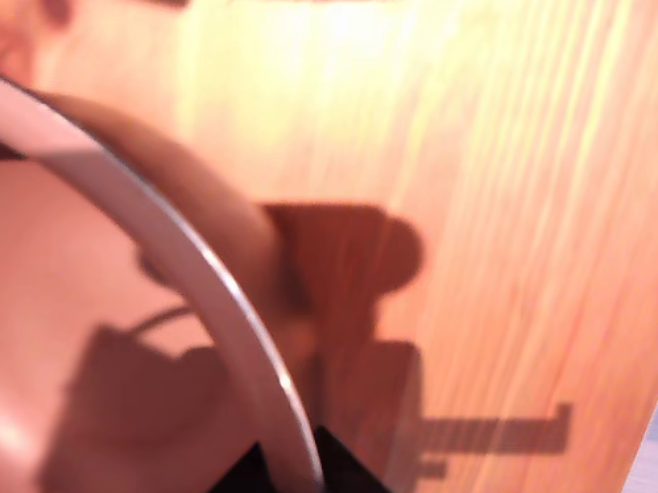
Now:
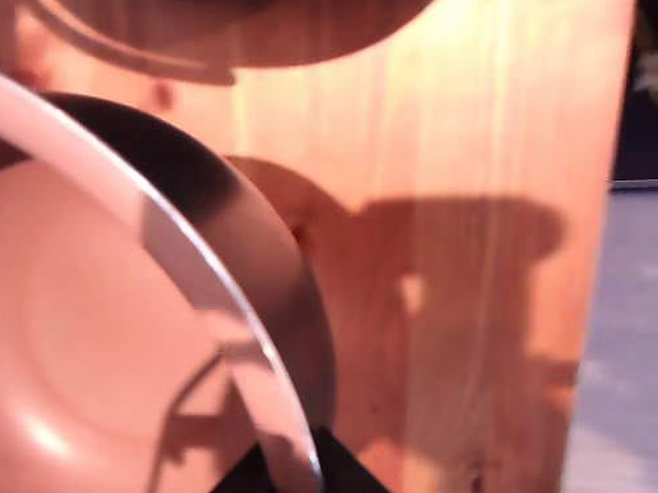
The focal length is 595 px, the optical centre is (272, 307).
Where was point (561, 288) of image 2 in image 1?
[622, 390]
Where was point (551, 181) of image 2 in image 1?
[643, 240]
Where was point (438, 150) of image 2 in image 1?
[492, 170]
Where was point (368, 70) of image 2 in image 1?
[410, 26]
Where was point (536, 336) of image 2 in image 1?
[574, 451]
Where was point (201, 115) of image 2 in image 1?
[121, 49]
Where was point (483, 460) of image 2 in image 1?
out of view
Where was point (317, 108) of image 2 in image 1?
[317, 72]
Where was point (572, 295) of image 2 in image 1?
[636, 402]
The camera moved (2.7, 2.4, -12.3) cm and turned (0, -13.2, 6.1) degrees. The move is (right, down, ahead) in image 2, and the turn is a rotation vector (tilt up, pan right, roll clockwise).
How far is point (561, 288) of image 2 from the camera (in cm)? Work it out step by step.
Same point in image 1: (622, 390)
Lens distortion: small
With the camera's turn undone = (622, 390) rotated by (0, 13.2, -6.1) degrees = (849, 353)
Shift in x = 849 - 561 = 288 px
Pixels from centre = 849 - 272 = 577 px
Depth = (focal length × move right - pixels from centre × move ahead) / shift = (595 × 2.7 - 577 × (-12.3)) / 288 = (1606.5 - (-7097.1)) / 288 = 8703.6 / 288 = 30.2 cm
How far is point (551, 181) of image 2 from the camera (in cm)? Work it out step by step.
Same point in image 1: (643, 240)
Lens distortion: small
With the camera's turn undone = (643, 240) rotated by (0, 13.2, -6.1) degrees = (858, 171)
Shift in x = 858 - 551 = 307 px
Pixels from centre = 858 - 272 = 586 px
Depth = (focal length × move right - pixels from centre × move ahead) / shift = (595 × 2.7 - 586 × (-12.3)) / 307 = (1606.5 - (-7207.8)) / 307 = 8814.3 / 307 = 28.7 cm
